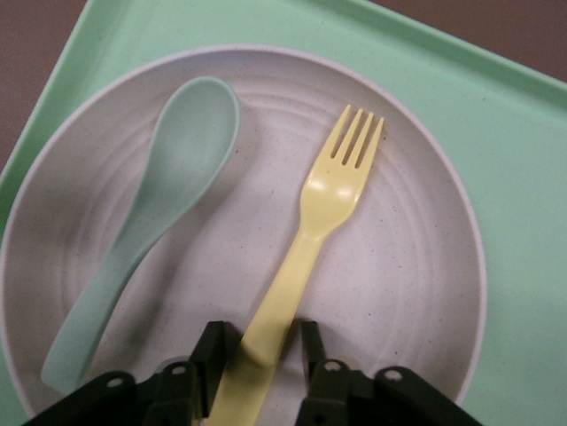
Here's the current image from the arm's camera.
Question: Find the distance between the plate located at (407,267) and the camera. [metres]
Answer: Approximately 0.156 metres.

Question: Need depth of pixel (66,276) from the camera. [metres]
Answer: Approximately 0.159 metres.

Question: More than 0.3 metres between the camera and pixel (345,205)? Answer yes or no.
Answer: No.

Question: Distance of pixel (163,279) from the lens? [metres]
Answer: Approximately 0.161 metres.

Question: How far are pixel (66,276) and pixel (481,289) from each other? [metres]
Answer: Approximately 0.181 metres.

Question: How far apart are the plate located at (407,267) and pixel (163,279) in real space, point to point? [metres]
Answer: Approximately 0.114 metres.

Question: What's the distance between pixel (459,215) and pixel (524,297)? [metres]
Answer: Approximately 0.060 metres.

